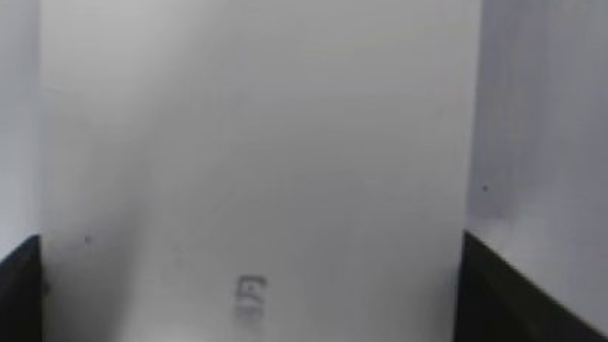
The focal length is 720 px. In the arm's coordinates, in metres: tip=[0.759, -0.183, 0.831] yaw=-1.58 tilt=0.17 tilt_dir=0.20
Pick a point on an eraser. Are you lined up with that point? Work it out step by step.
Eraser: pixel (256, 129)
Where the gripper would land: (245, 280)
Offset right in the image: about 0.003 m
Offset up in the image: about 0.030 m
Image right, in the arm's axes = (cos(yaw), sin(yaw)) = (cos(-1.58), sin(-1.58)) = (-0.009, -1.000)
Image up, in the arm's axes = (-sin(yaw), cos(yaw)) = (1.000, -0.009)
Move = offset right * image right + offset up * image up = 0.003 * (-0.009, -1.000) + 0.030 * (1.000, -0.009) = (0.030, -0.003) m
Goal = tip + move = (0.759, -0.183) + (0.030, -0.003) = (0.789, -0.186) m
Distance to move = sqrt(0.030^2 + (-0.003)^2) = 0.030 m
Lined up (within 0.02 m)? 0.030 >= 0.02, so no
